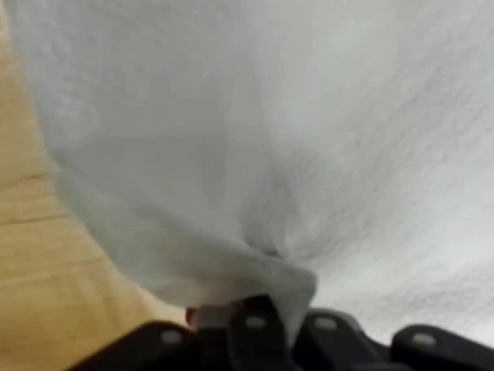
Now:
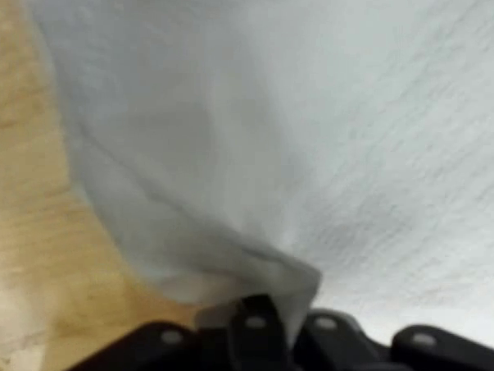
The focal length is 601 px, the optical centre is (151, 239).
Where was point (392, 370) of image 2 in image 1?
on the gripper
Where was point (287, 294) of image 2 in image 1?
on the gripper
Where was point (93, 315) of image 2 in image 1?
out of view
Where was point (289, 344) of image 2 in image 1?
on the gripper
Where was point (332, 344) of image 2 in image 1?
on the gripper
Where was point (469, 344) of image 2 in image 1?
on the gripper
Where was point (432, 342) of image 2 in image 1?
on the gripper
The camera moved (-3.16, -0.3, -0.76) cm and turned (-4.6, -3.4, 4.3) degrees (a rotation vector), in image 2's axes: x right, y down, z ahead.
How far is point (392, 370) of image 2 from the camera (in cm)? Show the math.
Same point in image 1: it moves with the camera, so can't triangulate
Estimated depth ≈ 10.4 cm
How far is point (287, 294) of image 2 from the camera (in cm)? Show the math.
Same point in image 1: it moves with the camera, so can't triangulate
Estimated depth ≈ 14.4 cm
